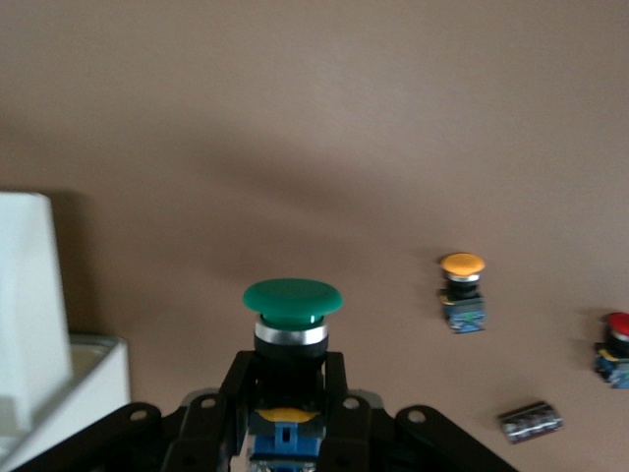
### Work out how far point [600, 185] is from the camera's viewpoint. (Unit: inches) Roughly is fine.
15 inches.

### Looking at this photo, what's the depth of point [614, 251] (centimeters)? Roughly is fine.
40 centimeters.

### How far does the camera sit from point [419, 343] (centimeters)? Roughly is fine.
44 centimeters.

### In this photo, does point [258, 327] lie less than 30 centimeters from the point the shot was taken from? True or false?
True.

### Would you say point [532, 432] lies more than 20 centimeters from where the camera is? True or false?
True.

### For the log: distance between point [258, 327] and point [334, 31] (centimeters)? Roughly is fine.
30 centimeters.

